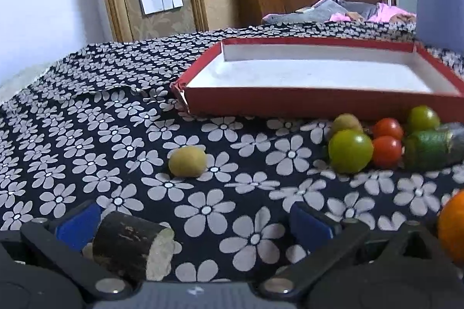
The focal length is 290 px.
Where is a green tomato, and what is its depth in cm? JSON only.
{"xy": [350, 151], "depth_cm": 18.1}
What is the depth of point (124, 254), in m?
0.119
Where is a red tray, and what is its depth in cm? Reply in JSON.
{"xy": [327, 99], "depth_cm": 23.1}
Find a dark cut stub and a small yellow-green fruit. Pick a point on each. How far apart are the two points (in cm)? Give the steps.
Dark cut stub: at (131, 248), depth ≈ 12.0 cm
Small yellow-green fruit: at (188, 161), depth ≈ 21.5 cm
Offset across the image ≈ 3.9 cm
Depth offset = 21.5 - 12.0 = 9.5 cm
Distance = √(offset across the image² + depth offset²) = √(3.9² + 9.5²) = 10.3 cm
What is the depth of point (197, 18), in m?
1.128
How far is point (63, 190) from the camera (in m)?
0.217
